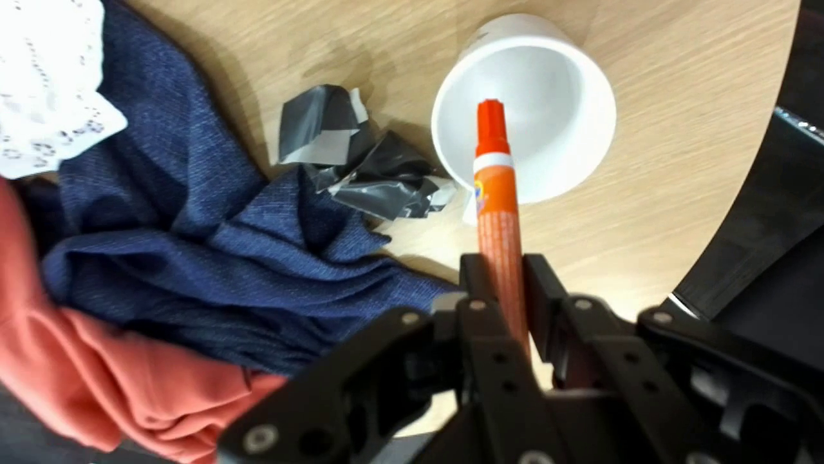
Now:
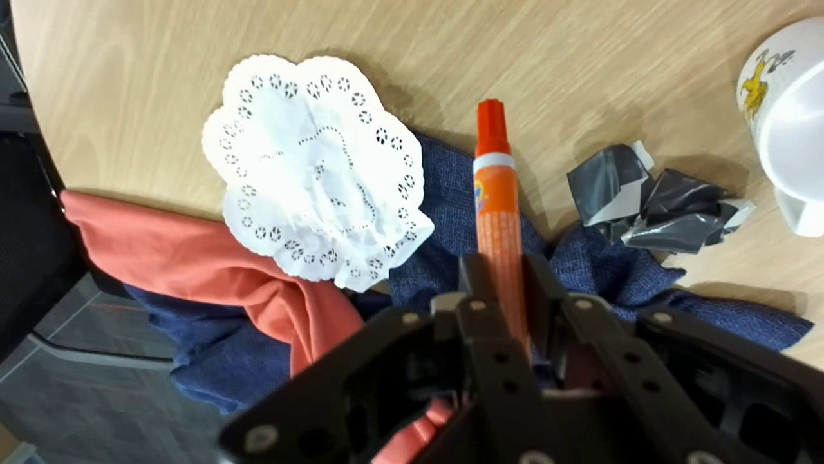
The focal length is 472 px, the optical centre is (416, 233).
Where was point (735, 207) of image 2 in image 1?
[436, 185]
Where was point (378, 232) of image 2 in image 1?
[50, 109]
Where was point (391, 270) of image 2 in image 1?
[64, 162]
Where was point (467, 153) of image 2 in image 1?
[179, 45]
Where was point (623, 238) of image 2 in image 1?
[330, 190]
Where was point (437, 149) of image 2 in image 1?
[137, 27]
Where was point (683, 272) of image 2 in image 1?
[389, 239]
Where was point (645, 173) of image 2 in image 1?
[356, 125]
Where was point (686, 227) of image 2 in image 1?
[389, 193]
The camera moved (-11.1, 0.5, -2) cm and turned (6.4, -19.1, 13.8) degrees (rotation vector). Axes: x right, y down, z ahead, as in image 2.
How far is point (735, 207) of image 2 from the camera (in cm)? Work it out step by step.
Same point in image 1: (436, 185)
Lens distortion: small
Corrected for the turn = (436, 185) rotated by (-6.4, 19.1, -13.8) degrees = (593, 213)
Parallax in x = 593 - 735 = -142 px
Pixels from centre = 593 - 416 = 177 px
Depth = (focal length * move right - pixels from centre * move ahead) / parallax = (472 * (-11.1) - 177 * (-2)) / (-142) = (-5239.2 - (-354)) / (-142) = -4885.2 / (-142) = 34.4 cm
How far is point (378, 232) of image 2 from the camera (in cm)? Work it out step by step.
Same point in image 1: (50, 109)
Lens distortion: small
Corrected for the turn = (50, 109) rotated by (-6.4, 19.1, -13.8) degrees = (249, 237)
Parallax in x = 249 - 378 = -129 px
Pixels from centre = 249 - 416 = -167 px
Depth = (focal length * move right - pixels from centre * move ahead) / parallax = (472 * (-11.1) - (-167) * (-2)) / (-129) = (-5239.2 - 334) / (-129) = -5573.2 / (-129) = 43.2 cm
